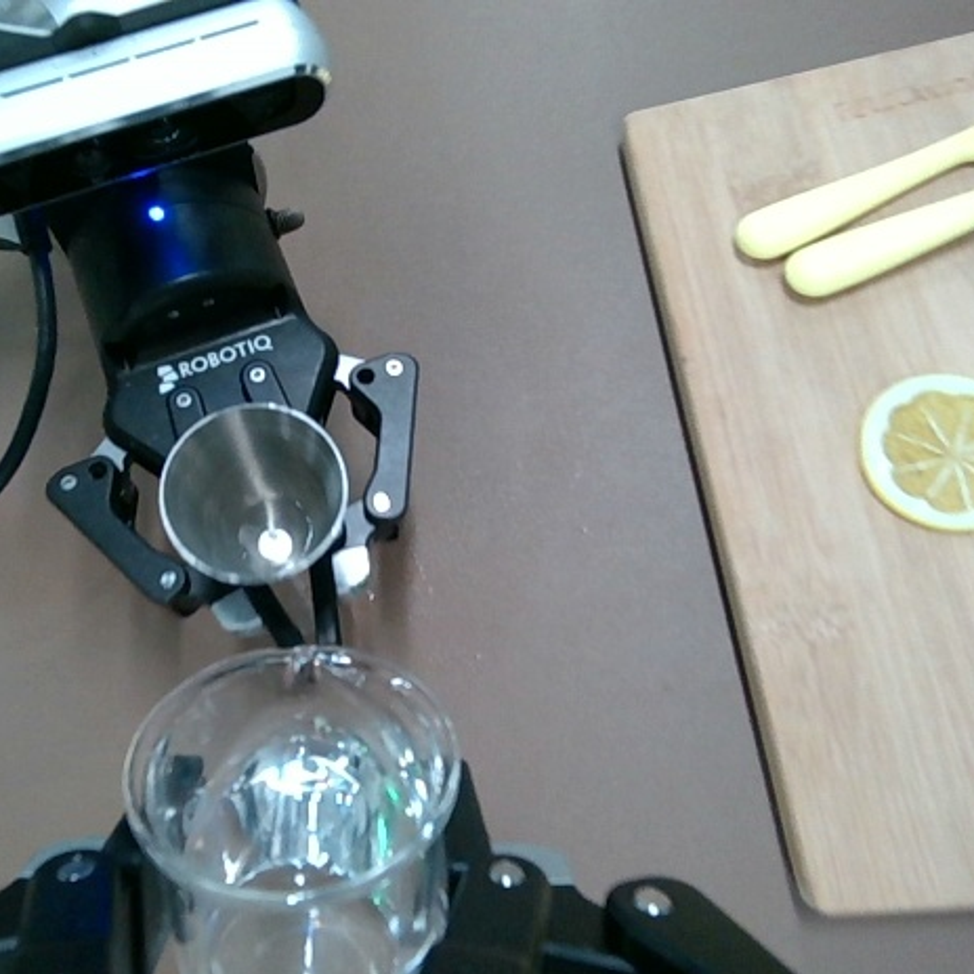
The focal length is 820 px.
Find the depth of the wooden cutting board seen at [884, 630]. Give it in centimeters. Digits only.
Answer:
27.9
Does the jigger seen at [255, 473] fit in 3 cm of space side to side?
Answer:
no
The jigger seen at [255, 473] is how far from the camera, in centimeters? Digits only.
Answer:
22.5
